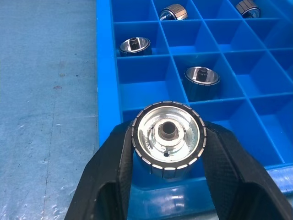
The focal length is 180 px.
[request] What's the z-distance of pixel (182,127) from the camera?
[reply] 9.5cm
[request] Which has the lower depth value, the metal rollers at (167,136) or pixel (242,11)?
[reply] the metal rollers at (167,136)
[request] Estimate how far from the lens pixel (148,50) is.
[reply] 19.9cm
[request] Distance of pixel (234,127) from the lens?
[reply] 16.4cm
[request] Looking at this photo, what's the depth of pixel (212,158)?
[reply] 8.1cm
[request] Please compare pixel (12,92) and pixel (12,196) and say which is nearer to the camera.
[reply] pixel (12,196)
[request] Straight-line distance, the metal rollers at (167,136) to pixel (12,92)?
[reply] 18.3cm
